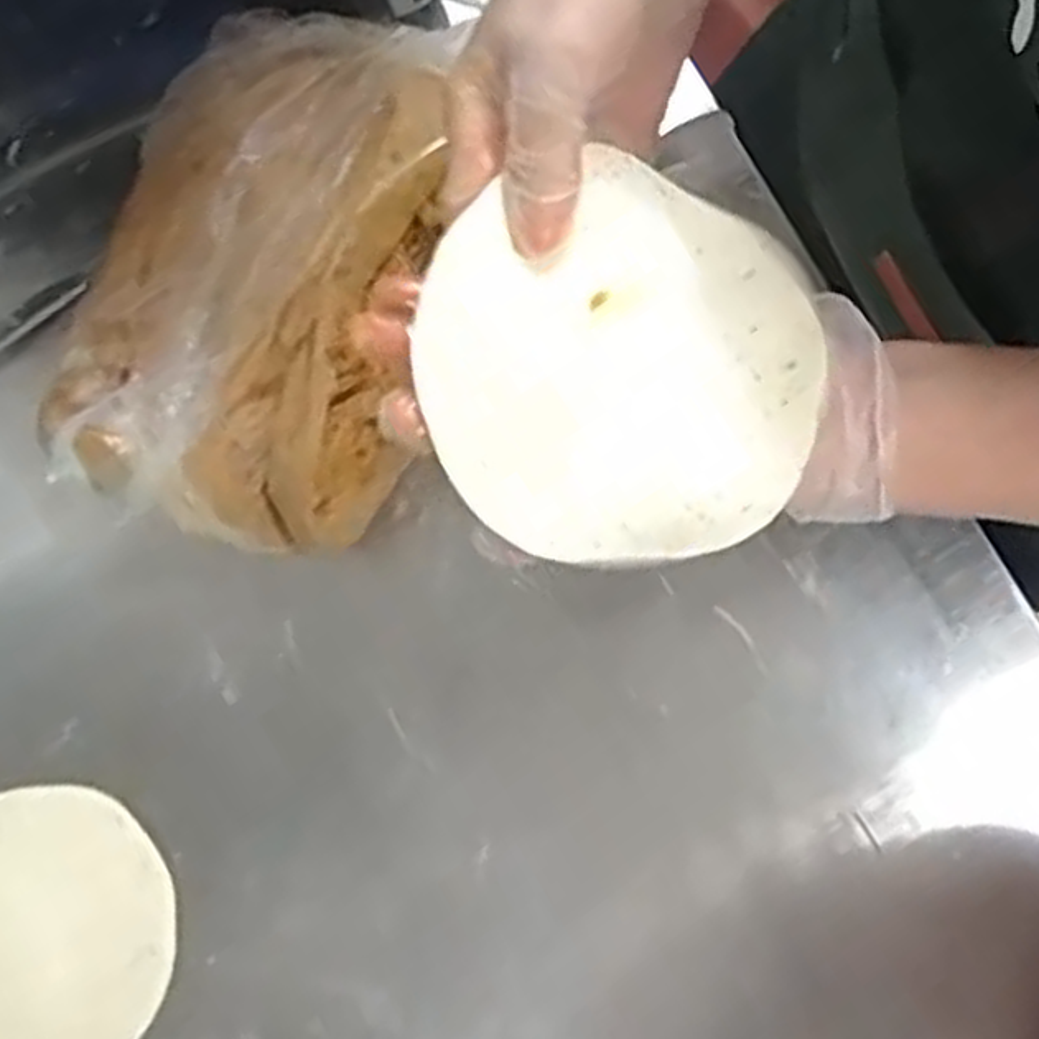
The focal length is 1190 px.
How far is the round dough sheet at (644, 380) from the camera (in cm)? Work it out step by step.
Opposite edges: (602, 143), (602, 567)
True size ~ 13.5 cm
Size in pixels = 567 - 143 = 424 px
Depth = focal length * true size / size in pixels = 1190 * 13.5 / 424 = 37.9 cm
